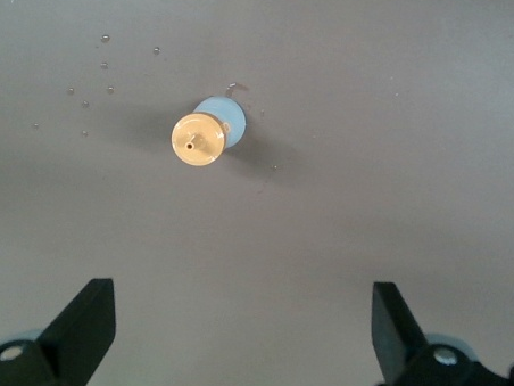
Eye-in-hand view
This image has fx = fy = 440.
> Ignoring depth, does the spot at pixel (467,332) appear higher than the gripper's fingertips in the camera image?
no
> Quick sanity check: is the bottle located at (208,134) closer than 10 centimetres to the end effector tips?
no
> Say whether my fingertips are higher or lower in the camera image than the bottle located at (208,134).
lower
